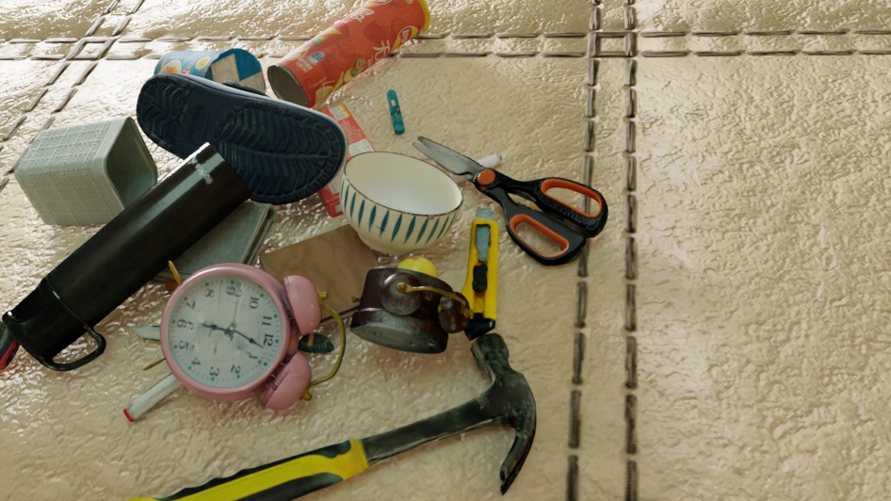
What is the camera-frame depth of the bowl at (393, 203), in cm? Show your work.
Opposite edges: (340, 202), (462, 202)
Real size across the view ≈ 11.6 cm
Size in the image = 462 − 340 = 122 px
Focal length ≈ 860 px
Depth = focal length × real size / size in the image = 860 × 11.6 / 122 = 81.8 cm
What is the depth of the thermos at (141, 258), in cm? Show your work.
Opposite edges: (29, 354), (231, 166)
Real size across the view ≈ 25.7 cm
Size in the image = √((231 − 29)² + (354 − 166)²) = 276 px
Depth = focal length × real size / size in the image = 860 × 25.7 / 276 = 80.1 cm
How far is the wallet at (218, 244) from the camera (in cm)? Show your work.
Opposite edges: (182, 277), (270, 205)
Real size across the view ≈ 11.2 cm
Size in the image = √((270 − 182)² + (277 − 205)²) = 114 px
Depth = focal length × real size / size in the image = 860 × 11.2 / 114 = 84.5 cm
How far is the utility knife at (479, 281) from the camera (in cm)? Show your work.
Opposite edges: (481, 207), (478, 337)
Real size across the view ≈ 11.6 cm
Size in the image = √((481 − 478)² + (337 − 207)²) = 130 px
Depth = focal length × real size / size in the image = 860 × 11.6 / 130 = 76.7 cm
